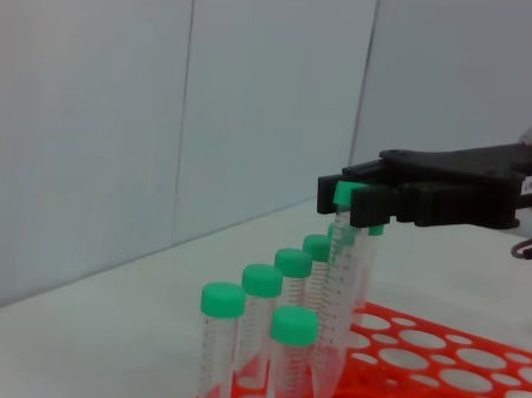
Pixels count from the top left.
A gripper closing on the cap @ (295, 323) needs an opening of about 0.019 meters.
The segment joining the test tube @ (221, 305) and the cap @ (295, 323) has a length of 0.037 meters.
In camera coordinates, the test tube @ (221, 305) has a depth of 0.325 meters.
